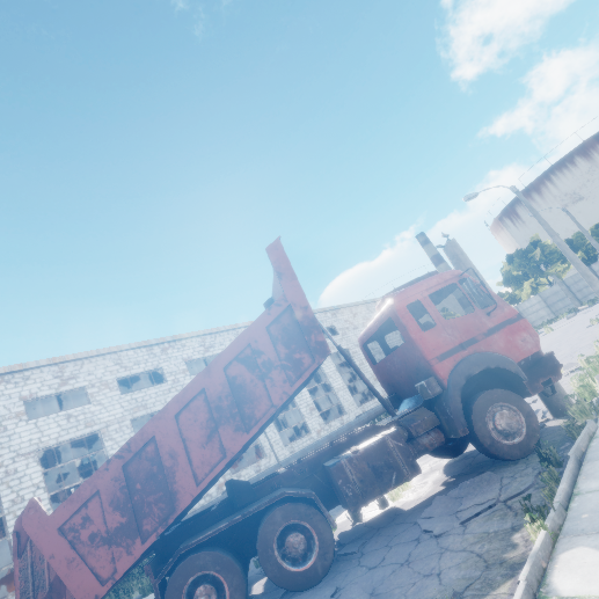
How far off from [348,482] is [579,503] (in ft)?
9.89

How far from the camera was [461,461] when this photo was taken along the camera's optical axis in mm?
8576

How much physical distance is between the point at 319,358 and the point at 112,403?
1714 centimetres

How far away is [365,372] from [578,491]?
30.3 meters

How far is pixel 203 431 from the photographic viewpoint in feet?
20.3

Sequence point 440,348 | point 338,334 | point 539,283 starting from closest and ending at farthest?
1. point 440,348
2. point 338,334
3. point 539,283

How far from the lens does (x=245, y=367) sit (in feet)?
22.0

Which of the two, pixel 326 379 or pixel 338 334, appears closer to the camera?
pixel 326 379

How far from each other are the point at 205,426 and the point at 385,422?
383 centimetres

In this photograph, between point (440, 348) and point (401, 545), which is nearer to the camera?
point (401, 545)

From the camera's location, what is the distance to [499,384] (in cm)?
766

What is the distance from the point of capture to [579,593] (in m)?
3.19

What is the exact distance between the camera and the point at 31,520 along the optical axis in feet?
17.5

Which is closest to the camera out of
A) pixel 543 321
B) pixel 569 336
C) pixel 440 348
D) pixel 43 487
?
pixel 440 348

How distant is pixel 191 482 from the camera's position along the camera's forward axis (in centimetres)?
582

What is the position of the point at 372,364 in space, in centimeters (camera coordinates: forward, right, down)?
(973, 186, 172)

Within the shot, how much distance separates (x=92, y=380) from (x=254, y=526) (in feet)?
55.3

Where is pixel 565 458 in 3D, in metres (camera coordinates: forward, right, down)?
(6.05, 4.19, 2.53)

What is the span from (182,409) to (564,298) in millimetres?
53349

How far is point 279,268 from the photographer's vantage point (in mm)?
7538

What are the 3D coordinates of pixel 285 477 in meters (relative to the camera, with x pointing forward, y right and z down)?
(6.77, -0.28, 3.36)

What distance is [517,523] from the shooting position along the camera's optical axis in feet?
15.7
